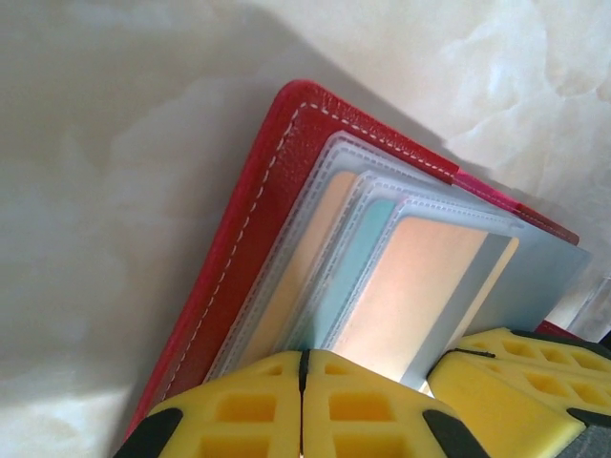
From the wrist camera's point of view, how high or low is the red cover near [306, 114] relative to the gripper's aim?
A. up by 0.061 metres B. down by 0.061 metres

A.

